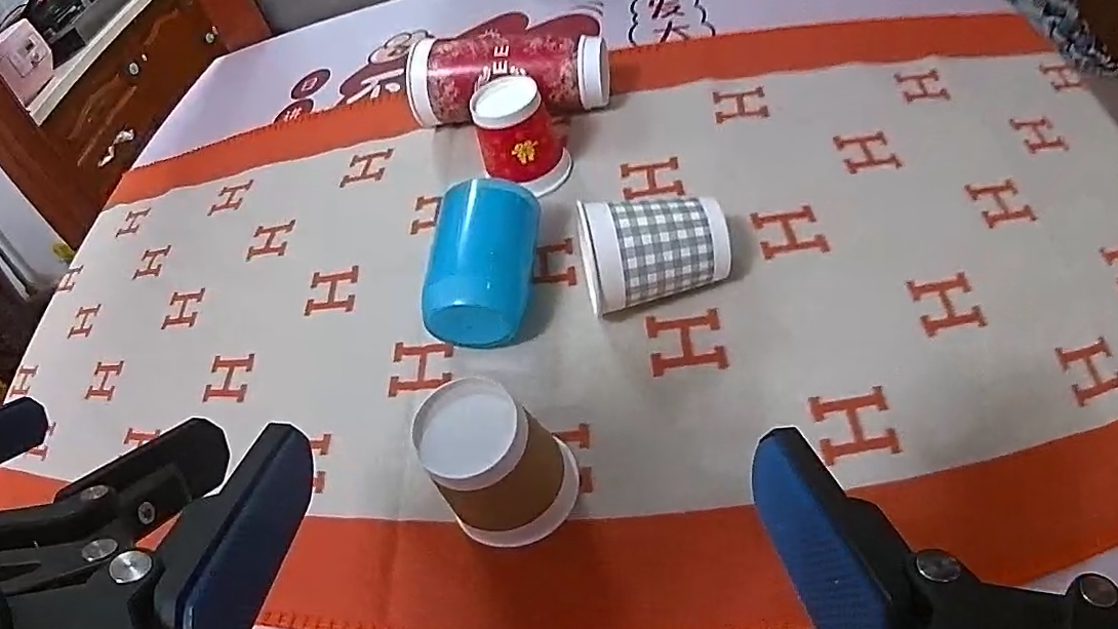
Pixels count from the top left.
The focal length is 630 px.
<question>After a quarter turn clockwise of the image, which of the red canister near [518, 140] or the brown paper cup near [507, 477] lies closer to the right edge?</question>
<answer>The red canister</answer>
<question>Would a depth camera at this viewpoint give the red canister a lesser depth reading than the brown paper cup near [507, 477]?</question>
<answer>No</answer>
